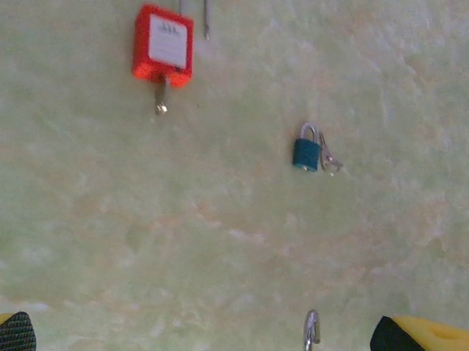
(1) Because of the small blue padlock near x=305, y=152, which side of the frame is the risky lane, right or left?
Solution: right
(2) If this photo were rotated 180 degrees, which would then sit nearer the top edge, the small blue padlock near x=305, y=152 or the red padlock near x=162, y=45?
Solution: the small blue padlock
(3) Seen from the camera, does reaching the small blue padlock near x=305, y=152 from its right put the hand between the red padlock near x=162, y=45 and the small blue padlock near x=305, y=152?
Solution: no
